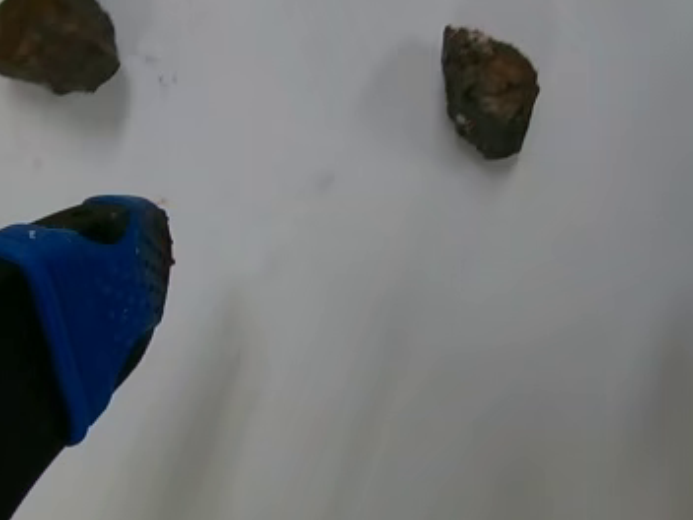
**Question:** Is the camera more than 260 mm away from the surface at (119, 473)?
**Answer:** no

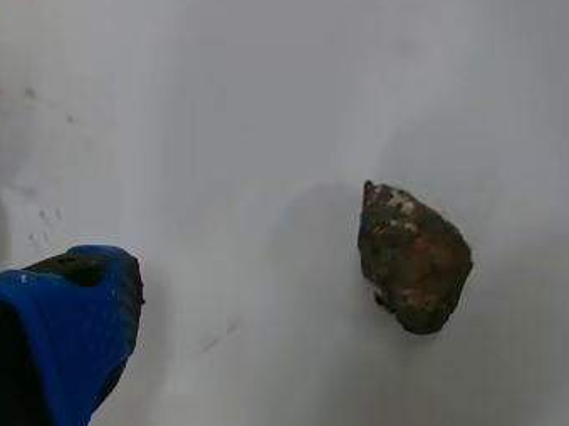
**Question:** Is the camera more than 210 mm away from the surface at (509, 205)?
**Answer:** no

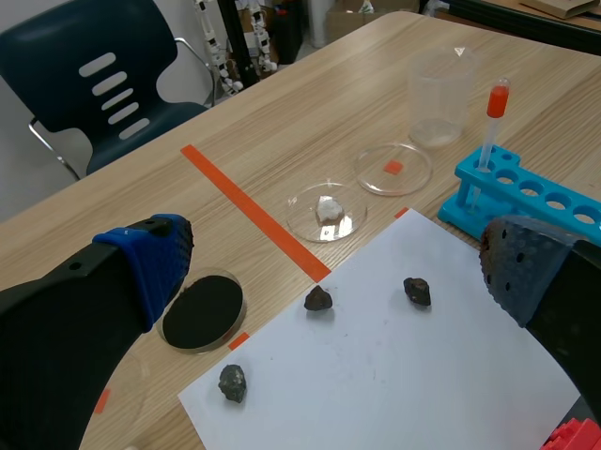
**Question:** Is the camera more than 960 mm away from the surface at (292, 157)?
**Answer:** no

